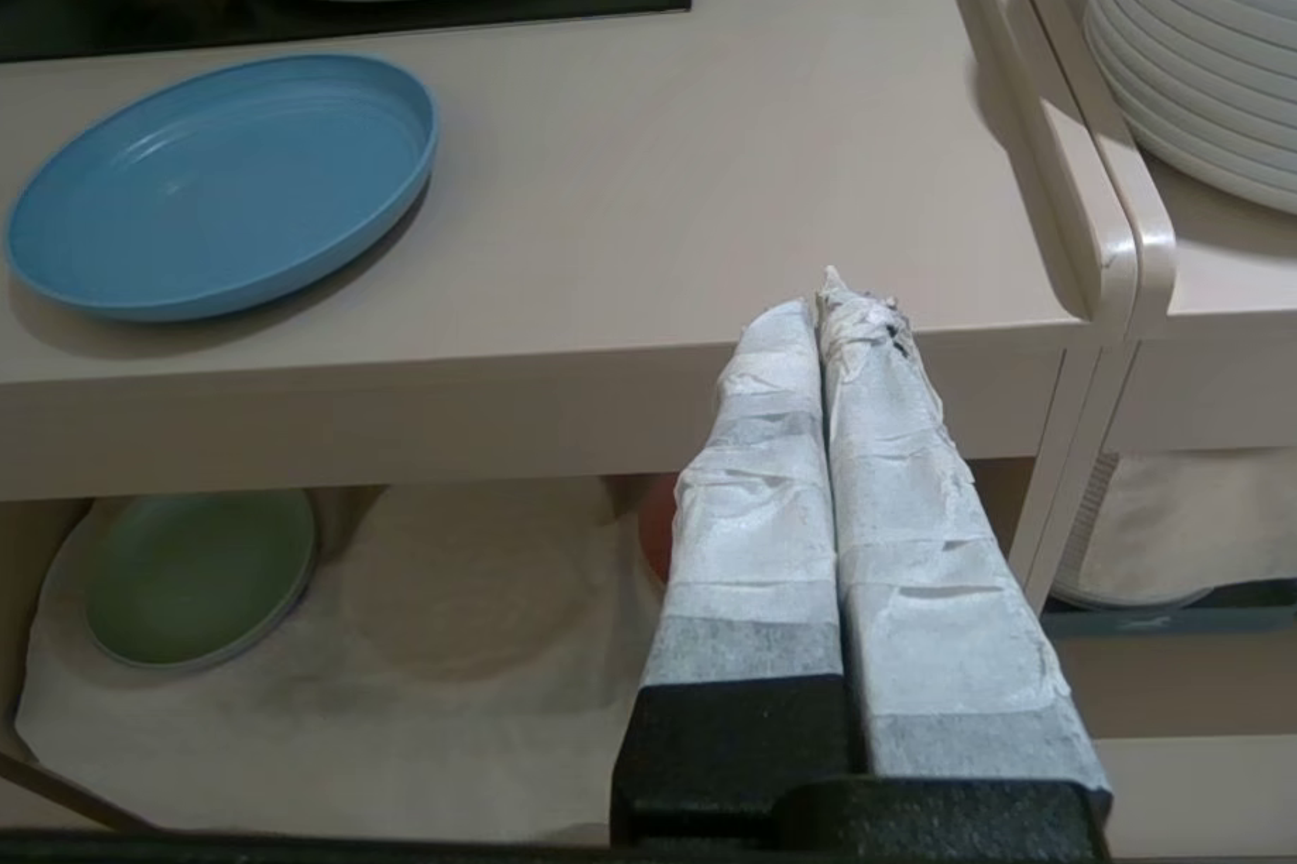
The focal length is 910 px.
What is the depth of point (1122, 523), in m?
0.633
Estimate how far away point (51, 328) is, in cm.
38.6
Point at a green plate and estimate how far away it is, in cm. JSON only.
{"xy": [198, 575], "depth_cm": 79.6}
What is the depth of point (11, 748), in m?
0.763
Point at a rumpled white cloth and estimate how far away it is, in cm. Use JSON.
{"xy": [472, 705], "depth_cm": 71.9}
